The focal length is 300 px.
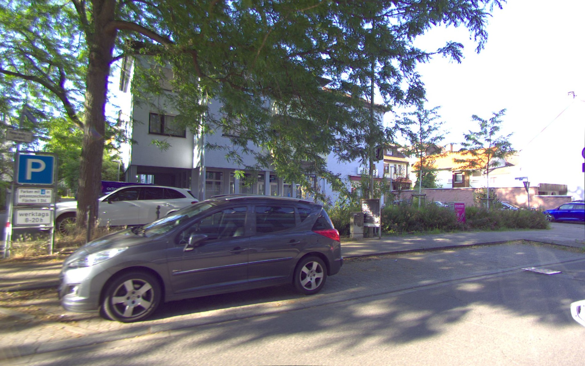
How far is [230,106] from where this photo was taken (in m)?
3.94

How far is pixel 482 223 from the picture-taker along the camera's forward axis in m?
13.7

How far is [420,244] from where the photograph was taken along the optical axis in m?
8.97

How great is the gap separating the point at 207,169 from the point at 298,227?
1643cm

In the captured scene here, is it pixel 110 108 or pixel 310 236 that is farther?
pixel 110 108

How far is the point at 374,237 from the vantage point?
33.4 ft

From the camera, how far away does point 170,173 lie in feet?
76.5

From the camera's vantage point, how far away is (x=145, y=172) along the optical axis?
22.4 meters

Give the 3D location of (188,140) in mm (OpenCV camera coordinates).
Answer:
(-6914, -2777, 19460)

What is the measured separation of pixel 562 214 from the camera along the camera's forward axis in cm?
2196

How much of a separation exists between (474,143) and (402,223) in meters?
9.02

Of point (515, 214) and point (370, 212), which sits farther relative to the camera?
point (515, 214)

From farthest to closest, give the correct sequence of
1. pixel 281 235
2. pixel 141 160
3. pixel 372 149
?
pixel 141 160 → pixel 372 149 → pixel 281 235

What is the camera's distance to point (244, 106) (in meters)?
4.18

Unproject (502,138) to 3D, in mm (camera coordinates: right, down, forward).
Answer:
(11715, -2521, 16942)

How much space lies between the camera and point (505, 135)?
1713 centimetres

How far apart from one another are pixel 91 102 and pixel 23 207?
3006 millimetres

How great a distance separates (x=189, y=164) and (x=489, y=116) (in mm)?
18457

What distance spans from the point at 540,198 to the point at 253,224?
2996 centimetres

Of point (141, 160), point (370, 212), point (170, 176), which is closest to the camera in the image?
point (370, 212)

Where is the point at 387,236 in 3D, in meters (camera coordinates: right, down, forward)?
(3.21, 1.69, 10.36)

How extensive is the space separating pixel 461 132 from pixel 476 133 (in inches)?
52.6
